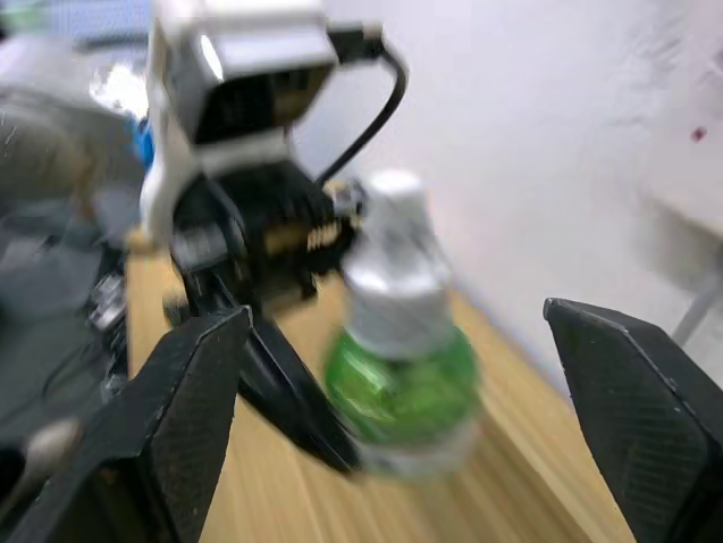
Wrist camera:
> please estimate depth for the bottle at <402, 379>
Looks like 12.0 centimetres.
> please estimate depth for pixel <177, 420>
Looks like 6.5 centimetres.
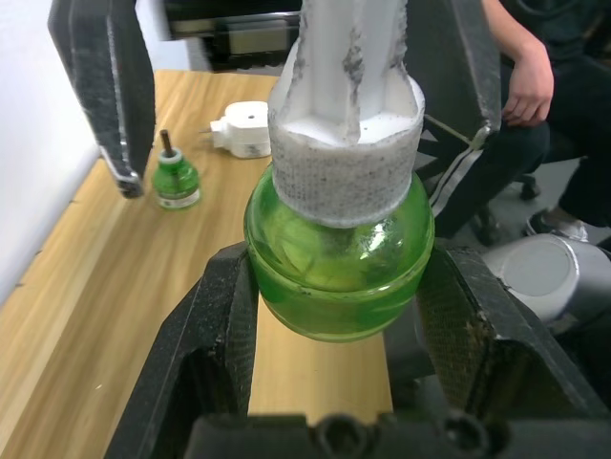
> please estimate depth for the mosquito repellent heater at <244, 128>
Looks like 38.7 centimetres.
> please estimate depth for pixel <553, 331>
Looks like 30.2 centimetres.
